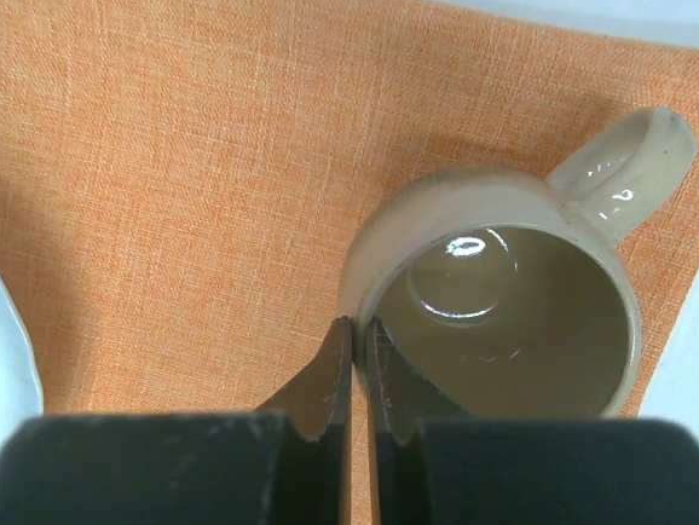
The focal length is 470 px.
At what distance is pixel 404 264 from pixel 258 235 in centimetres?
11.7

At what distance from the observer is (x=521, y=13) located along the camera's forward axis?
0.199 metres

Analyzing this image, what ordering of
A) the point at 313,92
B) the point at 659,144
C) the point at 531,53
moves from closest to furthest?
the point at 659,144
the point at 531,53
the point at 313,92

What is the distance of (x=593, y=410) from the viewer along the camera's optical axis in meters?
0.147

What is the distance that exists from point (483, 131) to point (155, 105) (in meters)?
0.148

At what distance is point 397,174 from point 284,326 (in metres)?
0.093

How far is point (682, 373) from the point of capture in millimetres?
229

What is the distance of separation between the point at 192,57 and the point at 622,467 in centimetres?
22.7

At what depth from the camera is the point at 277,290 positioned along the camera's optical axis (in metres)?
0.235

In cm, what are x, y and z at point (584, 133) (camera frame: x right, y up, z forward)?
(9.9, 5.4, 19.6)

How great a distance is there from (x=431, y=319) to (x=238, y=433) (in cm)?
16.8

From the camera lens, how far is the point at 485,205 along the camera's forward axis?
0.442ft

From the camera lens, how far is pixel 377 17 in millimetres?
199

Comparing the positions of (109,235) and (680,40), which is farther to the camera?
(109,235)

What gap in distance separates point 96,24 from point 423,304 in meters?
0.188

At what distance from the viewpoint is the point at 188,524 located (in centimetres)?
2.9

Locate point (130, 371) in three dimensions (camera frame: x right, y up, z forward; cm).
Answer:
(-11.7, -5.8, 25.3)

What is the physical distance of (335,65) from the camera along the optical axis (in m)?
0.206

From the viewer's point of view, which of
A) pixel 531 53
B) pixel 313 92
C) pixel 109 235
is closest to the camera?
pixel 531 53

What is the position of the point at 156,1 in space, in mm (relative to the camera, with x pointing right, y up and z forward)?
(-83, 112, 207)

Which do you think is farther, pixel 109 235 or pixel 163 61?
pixel 109 235

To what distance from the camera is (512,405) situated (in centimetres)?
16.5

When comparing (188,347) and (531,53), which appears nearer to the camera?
(531,53)
